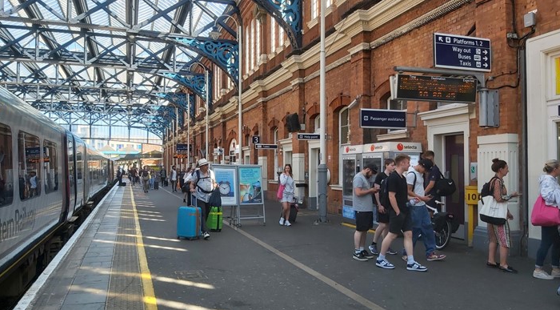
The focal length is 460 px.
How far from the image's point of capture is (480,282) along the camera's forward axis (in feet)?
20.0

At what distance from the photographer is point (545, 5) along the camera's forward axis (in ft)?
24.1

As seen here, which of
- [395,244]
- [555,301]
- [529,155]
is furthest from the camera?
[395,244]

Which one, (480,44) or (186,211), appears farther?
(186,211)

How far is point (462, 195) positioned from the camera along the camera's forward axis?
971cm

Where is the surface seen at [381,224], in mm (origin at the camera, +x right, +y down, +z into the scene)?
(1712, 1177, 7778)

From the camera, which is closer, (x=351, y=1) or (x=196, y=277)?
(x=196, y=277)

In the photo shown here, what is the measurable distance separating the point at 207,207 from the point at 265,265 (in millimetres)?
3335

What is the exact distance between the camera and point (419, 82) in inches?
331

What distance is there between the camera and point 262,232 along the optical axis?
35.1 feet

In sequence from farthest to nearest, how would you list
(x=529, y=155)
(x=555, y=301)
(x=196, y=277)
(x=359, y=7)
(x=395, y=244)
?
(x=359, y=7) > (x=395, y=244) > (x=529, y=155) > (x=196, y=277) > (x=555, y=301)

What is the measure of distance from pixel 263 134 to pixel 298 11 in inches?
258

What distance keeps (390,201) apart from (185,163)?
150 ft

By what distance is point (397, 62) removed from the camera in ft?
38.1

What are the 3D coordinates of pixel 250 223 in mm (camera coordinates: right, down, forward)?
(-800, 1862, 12584)

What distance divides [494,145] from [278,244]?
4371 millimetres

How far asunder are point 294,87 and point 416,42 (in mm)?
7740

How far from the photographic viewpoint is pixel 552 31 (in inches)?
285

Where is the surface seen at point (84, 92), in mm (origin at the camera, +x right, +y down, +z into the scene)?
(-20850, -6651, 48987)

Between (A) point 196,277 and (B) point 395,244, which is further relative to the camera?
(B) point 395,244

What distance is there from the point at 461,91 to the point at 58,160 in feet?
27.1

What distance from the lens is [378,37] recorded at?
1254 centimetres

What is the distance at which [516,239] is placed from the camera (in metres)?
7.69
